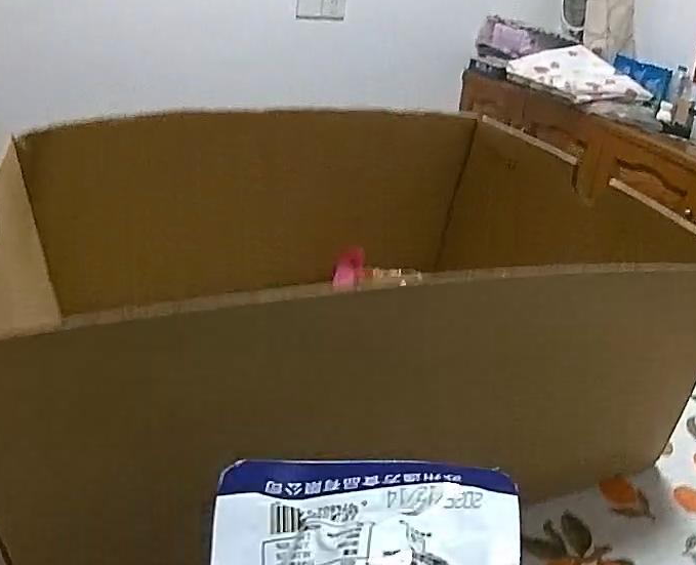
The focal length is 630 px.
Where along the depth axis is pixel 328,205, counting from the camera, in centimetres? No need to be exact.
Roughly 42 cm.
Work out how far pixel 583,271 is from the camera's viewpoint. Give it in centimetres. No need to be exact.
Roughly 20 cm.
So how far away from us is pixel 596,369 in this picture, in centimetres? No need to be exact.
Roughly 23 cm.
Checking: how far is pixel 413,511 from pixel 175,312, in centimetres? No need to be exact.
Roughly 7 cm.
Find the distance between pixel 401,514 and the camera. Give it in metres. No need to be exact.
Roughly 0.12 m.
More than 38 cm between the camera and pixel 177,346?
No.
